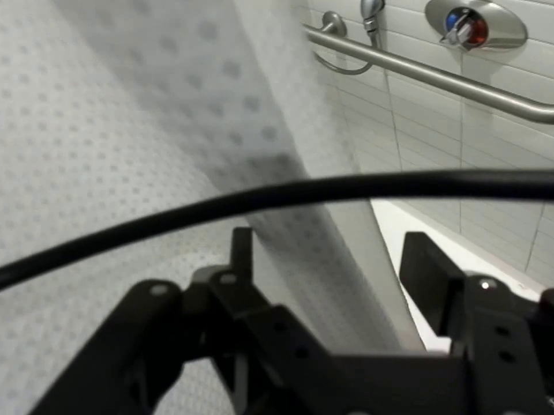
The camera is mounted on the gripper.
- The surface at column 488, row 342 and the surface at column 517, row 251: how much farther off is the second one? (in cm) A rough figure will do. Say it as you would aloud.
- One hundred forty-four centimetres.
- The surface at column 93, row 384 and the surface at column 399, row 234: how much farther off is the second one? (in cm) A rough figure will do. Say it as you would aloud.
- One hundred eighty-seven centimetres.
- The surface at column 266, row 330 and the surface at column 480, row 283: how much farther off is the second one? (in cm) A rough figure will do. Say it as you would aloud.
- Three centimetres.
- Give me the depth of the surface at column 374, row 144. (in cm) A rough figure will do. Say it as you would aloud.
- One hundred seventy-four centimetres.
